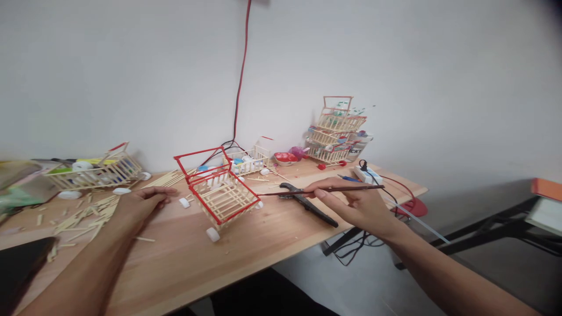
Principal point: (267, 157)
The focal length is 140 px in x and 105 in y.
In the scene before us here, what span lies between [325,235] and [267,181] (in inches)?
9.28

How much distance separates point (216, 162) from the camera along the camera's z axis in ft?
1.599

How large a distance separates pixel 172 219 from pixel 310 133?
0.573 m

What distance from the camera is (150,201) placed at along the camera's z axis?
27.7cm

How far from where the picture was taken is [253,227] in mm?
302

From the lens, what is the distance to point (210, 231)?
26.6 cm

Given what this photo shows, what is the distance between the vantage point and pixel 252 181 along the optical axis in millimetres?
454

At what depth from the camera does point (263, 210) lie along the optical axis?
0.351 m

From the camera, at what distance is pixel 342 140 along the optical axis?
1.509 feet

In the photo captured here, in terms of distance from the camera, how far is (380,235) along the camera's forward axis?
177mm

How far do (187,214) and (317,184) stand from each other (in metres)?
0.313

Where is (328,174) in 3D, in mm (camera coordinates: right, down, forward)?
(232, 85, 526)

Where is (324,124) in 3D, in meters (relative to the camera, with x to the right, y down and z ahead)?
(0.215, -0.163, 0.517)

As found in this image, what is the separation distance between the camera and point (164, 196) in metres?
0.326

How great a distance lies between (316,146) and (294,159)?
0.389 ft

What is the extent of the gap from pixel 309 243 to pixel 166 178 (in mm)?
440

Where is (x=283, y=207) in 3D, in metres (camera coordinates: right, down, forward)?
(0.043, 0.172, 0.364)
